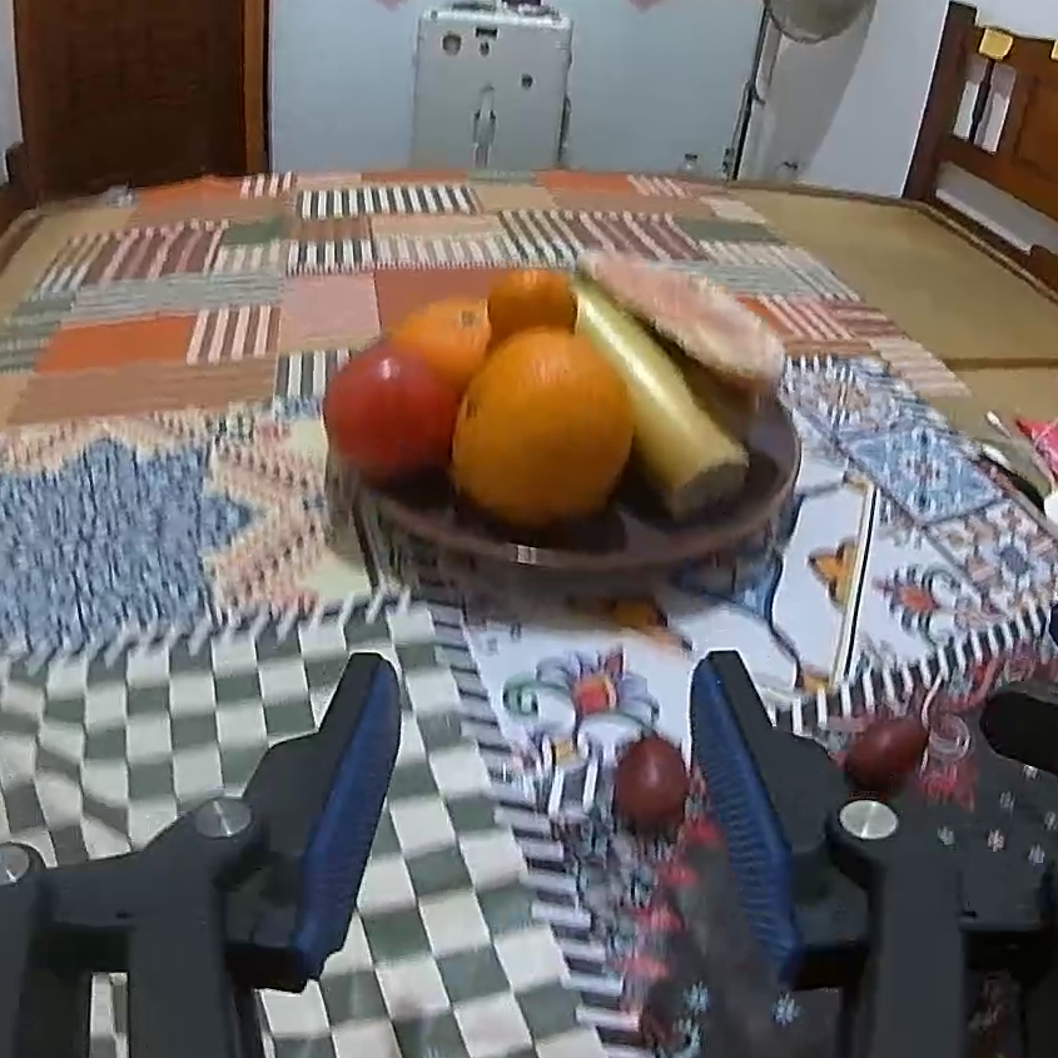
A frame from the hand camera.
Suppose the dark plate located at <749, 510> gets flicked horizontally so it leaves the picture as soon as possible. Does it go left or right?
right
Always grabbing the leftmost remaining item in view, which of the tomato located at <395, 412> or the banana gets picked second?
the banana
